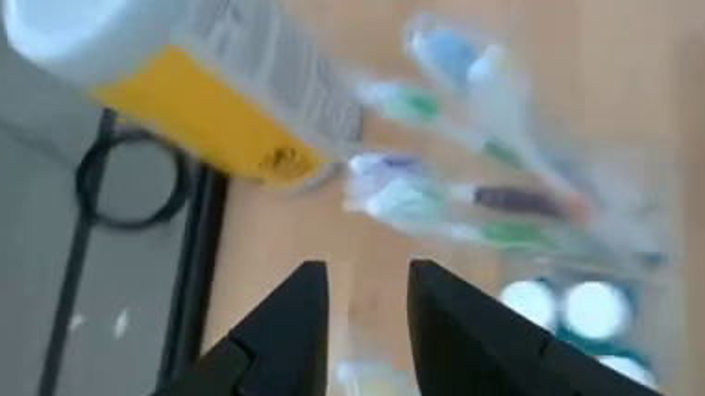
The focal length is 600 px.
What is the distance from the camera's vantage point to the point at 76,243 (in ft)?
5.525

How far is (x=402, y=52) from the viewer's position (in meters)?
0.427

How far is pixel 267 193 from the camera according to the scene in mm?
439

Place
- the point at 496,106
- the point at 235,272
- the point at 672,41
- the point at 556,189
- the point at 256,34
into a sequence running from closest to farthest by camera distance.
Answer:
the point at 496,106, the point at 556,189, the point at 256,34, the point at 672,41, the point at 235,272

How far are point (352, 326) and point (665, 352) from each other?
0.172m

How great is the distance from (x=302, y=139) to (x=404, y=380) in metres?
0.156

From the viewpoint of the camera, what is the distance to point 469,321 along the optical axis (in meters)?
0.081

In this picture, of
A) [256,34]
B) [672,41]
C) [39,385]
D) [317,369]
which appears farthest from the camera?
[39,385]

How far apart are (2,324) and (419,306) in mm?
1968

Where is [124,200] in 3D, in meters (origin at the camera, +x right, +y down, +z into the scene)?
(-0.644, 0.008, 1.648)

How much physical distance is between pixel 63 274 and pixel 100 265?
0.146m

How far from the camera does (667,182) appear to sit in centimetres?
33.3

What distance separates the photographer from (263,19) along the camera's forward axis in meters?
0.306

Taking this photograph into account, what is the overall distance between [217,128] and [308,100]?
0.197 ft

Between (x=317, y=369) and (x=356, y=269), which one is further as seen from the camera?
(x=356, y=269)

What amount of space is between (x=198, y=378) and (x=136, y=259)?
1.619 meters

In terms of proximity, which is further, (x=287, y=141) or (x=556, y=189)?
(x=287, y=141)

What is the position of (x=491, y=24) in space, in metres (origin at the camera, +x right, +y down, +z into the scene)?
(0.092, -0.116, 0.403)

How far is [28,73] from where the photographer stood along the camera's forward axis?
6.674 feet

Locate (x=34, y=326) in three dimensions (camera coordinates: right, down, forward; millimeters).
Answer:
(-917, 371, 1665)

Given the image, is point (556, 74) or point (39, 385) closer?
point (556, 74)

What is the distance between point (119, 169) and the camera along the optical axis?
1.692 metres

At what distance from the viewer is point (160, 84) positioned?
0.279 m
